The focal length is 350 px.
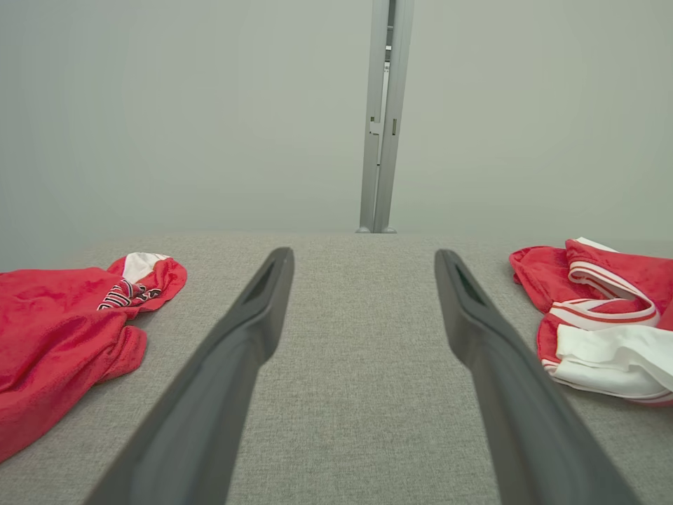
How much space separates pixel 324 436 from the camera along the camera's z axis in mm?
232

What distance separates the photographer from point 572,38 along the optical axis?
67.7 cm

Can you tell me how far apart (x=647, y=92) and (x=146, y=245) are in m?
1.092

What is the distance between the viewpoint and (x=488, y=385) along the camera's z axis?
69 millimetres

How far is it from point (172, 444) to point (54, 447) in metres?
0.246

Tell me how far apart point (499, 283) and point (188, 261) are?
37.4 cm

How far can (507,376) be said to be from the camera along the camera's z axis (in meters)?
0.065

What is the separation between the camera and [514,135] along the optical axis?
2.518ft

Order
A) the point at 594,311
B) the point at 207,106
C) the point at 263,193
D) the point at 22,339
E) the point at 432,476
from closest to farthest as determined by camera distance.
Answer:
the point at 432,476 < the point at 22,339 < the point at 594,311 < the point at 207,106 < the point at 263,193

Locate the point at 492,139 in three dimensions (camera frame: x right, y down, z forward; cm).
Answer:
(36.4, -26.4, 77.0)

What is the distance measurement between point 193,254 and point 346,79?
486 mm

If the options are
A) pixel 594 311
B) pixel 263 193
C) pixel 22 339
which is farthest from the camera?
pixel 263 193

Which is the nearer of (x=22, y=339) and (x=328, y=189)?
(x=22, y=339)

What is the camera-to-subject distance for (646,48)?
689mm

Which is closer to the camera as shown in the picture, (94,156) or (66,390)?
(66,390)

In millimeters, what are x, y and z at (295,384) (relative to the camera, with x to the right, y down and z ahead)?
(-31, 101, 265)

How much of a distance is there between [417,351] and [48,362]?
27.3 centimetres

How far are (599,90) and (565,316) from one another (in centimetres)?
72.3

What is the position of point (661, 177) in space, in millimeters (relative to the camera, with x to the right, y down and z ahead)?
(863, -198, 835)

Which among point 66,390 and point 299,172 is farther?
point 299,172

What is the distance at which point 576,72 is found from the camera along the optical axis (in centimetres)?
70.9

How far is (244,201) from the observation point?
80.5 centimetres

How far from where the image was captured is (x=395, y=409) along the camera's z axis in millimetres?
248
